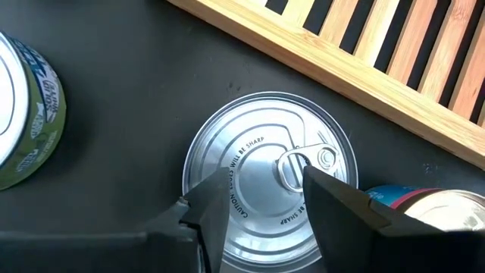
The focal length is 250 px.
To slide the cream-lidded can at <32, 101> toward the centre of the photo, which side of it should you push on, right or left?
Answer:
Left.
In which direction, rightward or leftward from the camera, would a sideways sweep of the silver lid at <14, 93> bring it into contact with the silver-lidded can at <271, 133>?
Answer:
Rightward.
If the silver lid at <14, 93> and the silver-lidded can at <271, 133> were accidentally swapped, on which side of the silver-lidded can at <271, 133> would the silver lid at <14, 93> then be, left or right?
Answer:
Right.
